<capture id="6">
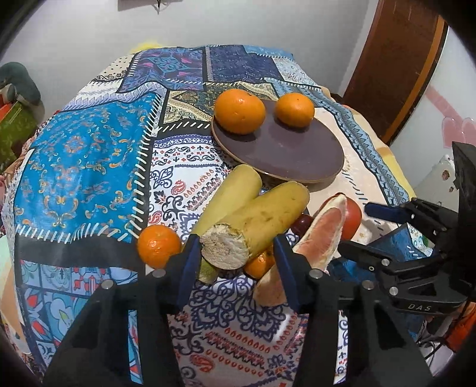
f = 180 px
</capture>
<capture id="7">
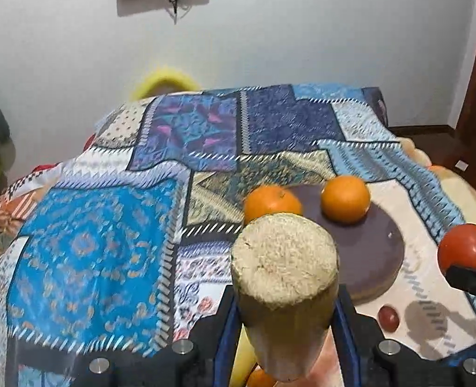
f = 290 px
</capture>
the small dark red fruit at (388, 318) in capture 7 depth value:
22.5 cm.
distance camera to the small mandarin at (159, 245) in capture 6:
12.4 cm.
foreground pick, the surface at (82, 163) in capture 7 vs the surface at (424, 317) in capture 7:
The surface at (424, 317) in capture 7.
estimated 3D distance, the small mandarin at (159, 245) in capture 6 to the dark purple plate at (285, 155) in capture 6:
18.4 cm.
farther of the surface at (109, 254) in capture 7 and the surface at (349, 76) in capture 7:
The surface at (349, 76) in capture 7.
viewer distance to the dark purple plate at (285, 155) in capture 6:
23.1 cm.
